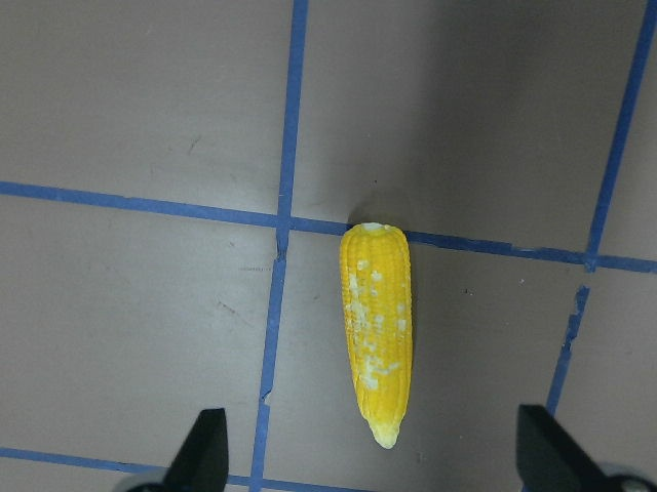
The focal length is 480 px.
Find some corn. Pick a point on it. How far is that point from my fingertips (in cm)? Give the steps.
Where the fingertips would meet: pixel (368, 418), depth ≈ 16.0 cm
Corn: pixel (375, 261), depth ≈ 31.8 cm
Forward = object depth - fingertip depth = 31.8 - 16.0 = 15.8 cm
Right of the fingertips ≈ 1.7 cm
Down from the fingertips ≈ -4.8 cm
Distance = sqrt(forward^2 + right^2 + down^2) = sqrt(15.8^2 + 1.7^2 + (-4.8)^2) = 16.6 cm
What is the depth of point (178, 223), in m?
0.357
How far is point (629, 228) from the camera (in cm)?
35.9
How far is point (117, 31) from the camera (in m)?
0.323
